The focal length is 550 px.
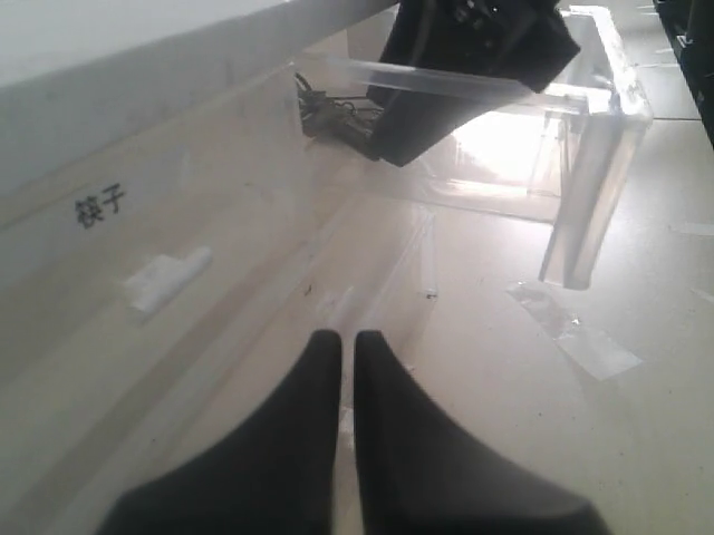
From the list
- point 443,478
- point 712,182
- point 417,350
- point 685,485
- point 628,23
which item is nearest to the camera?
point 443,478

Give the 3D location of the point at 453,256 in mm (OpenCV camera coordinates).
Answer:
(79, 11, 440)

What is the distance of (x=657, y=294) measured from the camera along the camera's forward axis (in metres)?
0.37

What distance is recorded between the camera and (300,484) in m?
0.06

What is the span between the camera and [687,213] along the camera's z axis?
463 mm

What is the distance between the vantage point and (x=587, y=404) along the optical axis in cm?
29.8

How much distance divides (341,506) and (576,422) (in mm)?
128

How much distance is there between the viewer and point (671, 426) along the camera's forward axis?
0.28m

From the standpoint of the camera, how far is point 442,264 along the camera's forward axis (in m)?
0.43

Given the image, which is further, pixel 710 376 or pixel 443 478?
pixel 710 376

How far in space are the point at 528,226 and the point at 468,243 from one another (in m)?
0.06

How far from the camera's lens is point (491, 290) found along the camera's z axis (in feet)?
1.30

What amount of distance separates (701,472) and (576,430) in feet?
0.18

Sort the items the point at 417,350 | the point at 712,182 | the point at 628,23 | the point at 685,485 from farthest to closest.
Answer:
the point at 628,23, the point at 712,182, the point at 417,350, the point at 685,485

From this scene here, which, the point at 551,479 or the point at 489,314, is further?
the point at 489,314

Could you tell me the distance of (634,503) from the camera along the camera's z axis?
0.25 m

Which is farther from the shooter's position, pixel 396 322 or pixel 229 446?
pixel 396 322

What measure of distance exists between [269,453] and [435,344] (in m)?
0.29

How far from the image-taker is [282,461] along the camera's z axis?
6.6 centimetres

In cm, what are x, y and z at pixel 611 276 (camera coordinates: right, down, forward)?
(18.4, 2.5, 39.7)

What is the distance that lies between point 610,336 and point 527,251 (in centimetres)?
11.0

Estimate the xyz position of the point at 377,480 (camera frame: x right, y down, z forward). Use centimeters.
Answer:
(0.3, 2.8, 6.5)
